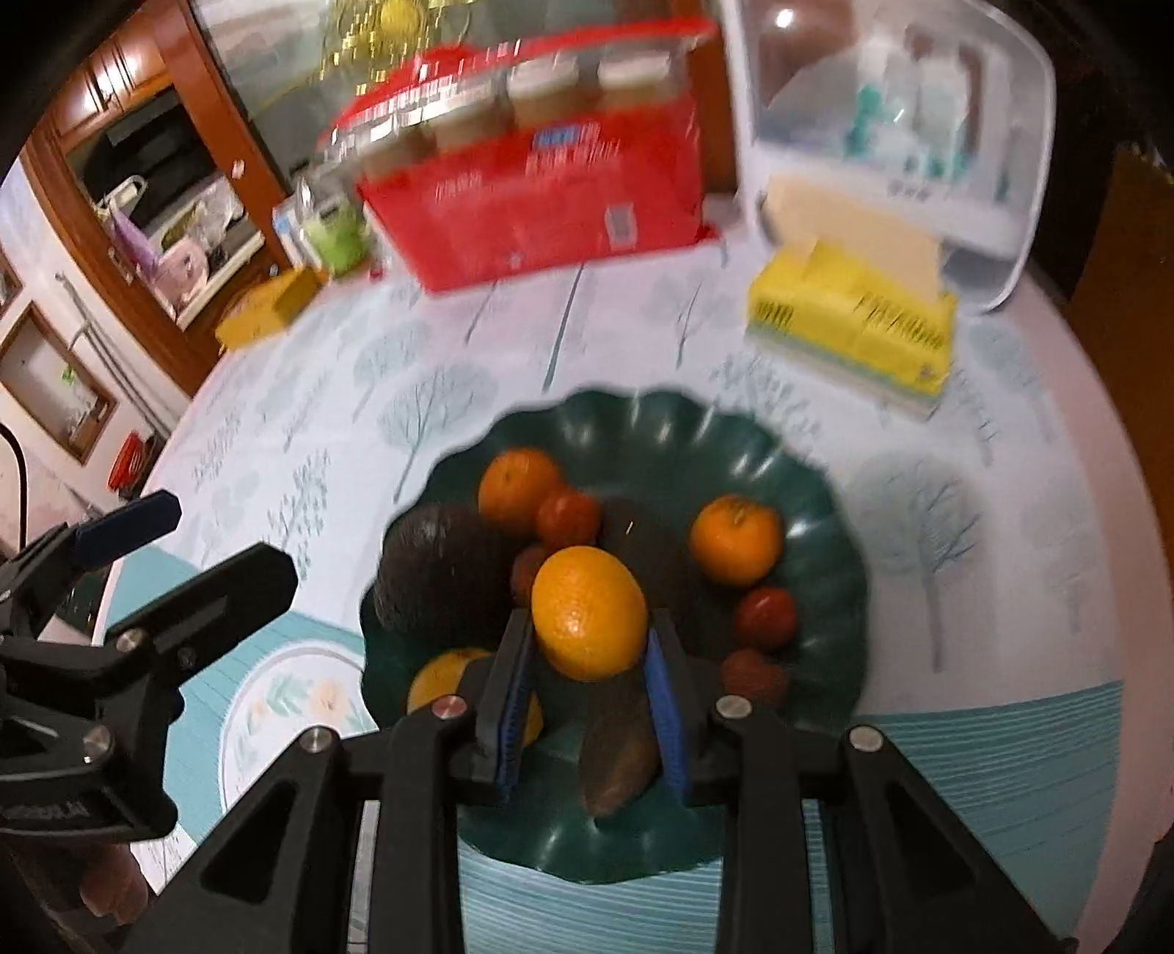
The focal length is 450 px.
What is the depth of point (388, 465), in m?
0.292
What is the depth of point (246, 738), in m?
0.206
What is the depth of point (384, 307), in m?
0.420
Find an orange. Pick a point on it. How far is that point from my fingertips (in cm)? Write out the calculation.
Where the fingertips would meet: at (592, 628), depth ≈ 12.9 cm
Orange: at (588, 613), depth ≈ 10.4 cm
Forward = object depth − fingertip depth = 10.4 − 12.9 = -2.5 cm
Right of the fingertips ≈ -0.1 cm
Down from the fingertips ≈ -1.1 cm
Straight-line distance = √(forward² + right² + down²) = √((-2.5)² + (-0.1)² + (-1.1)²) = 2.7 cm
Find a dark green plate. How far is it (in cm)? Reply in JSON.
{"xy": [821, 514], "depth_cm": 18.5}
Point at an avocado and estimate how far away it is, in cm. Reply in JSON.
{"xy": [439, 573], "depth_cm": 17.6}
